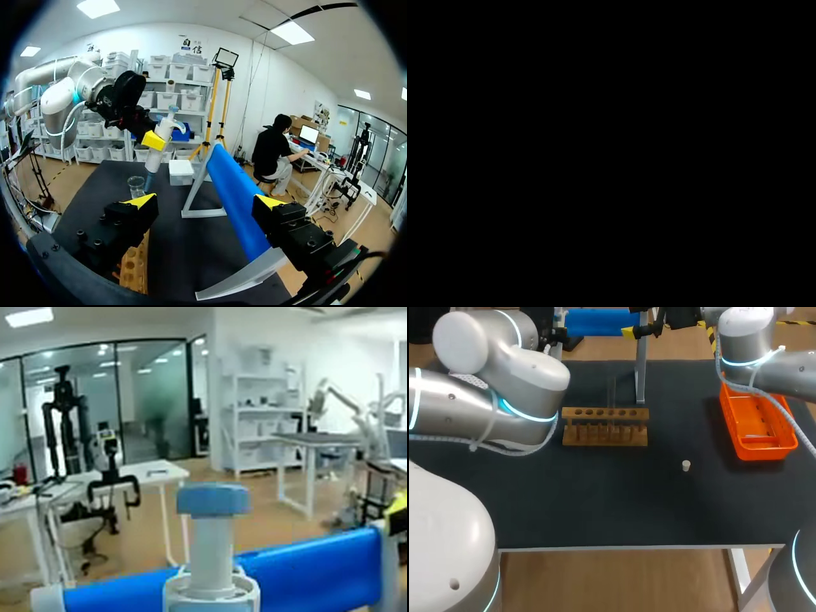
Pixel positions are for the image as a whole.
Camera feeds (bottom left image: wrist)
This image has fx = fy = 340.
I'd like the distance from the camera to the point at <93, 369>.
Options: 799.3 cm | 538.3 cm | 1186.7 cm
538.3 cm
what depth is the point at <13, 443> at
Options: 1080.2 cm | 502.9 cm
502.9 cm
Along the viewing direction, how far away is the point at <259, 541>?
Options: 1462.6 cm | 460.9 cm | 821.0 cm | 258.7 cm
258.7 cm
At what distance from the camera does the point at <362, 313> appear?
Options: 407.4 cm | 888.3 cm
407.4 cm
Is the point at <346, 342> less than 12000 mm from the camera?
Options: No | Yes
Yes
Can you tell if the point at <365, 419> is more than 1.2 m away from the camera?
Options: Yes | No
Yes
